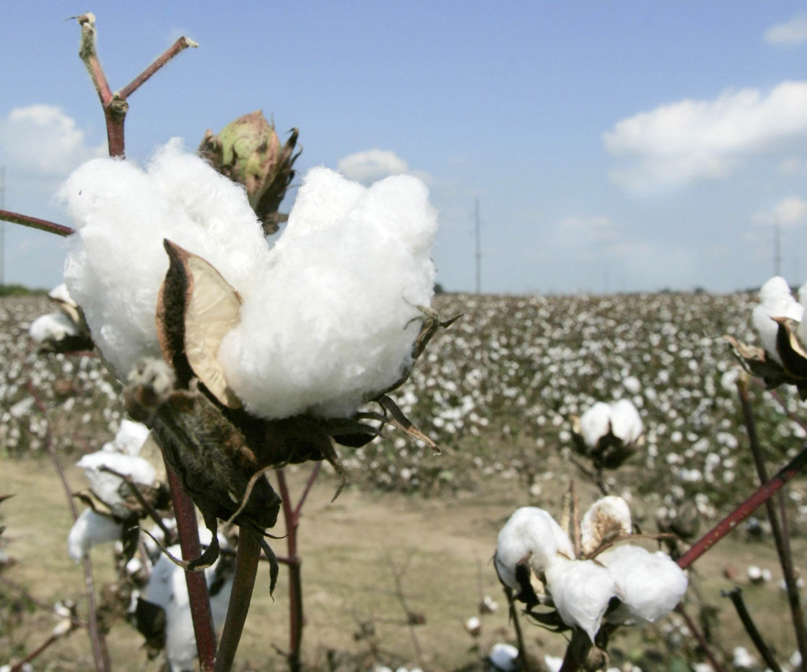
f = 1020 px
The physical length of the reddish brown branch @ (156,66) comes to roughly 1in.
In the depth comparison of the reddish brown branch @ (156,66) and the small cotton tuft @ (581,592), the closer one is the reddish brown branch.
